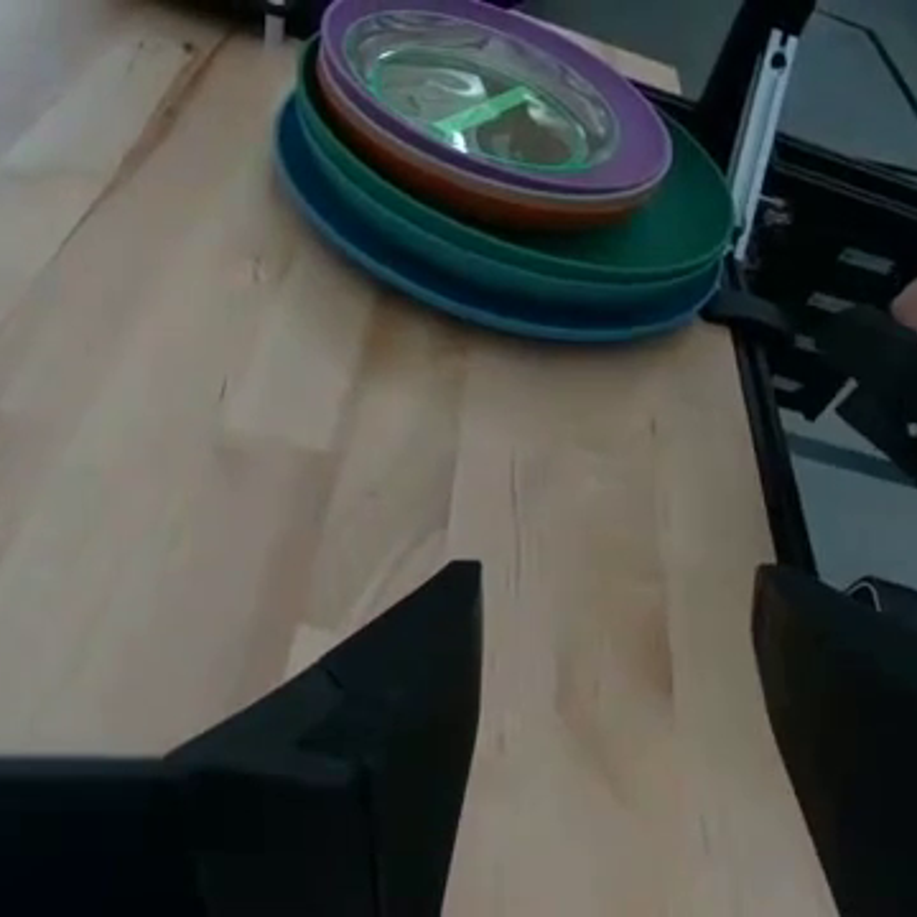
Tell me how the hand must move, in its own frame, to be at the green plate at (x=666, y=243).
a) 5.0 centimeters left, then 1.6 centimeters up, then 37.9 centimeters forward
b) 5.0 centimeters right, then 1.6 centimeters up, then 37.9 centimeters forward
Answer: b
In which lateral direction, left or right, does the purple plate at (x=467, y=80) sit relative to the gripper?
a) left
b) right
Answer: a
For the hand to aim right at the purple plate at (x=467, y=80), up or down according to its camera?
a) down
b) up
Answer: b
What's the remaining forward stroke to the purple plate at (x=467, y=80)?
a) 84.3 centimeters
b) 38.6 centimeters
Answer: b
